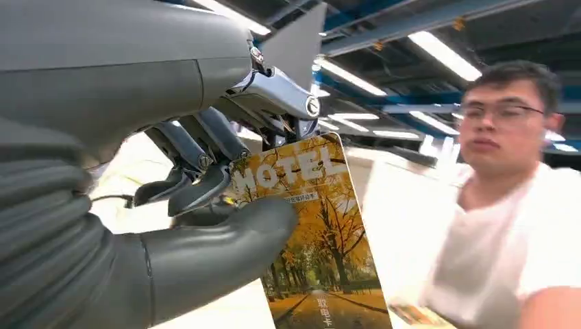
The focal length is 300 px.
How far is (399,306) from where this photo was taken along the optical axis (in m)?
0.51

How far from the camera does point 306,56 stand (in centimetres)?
56.6

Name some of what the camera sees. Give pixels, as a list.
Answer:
- card (311, 254)
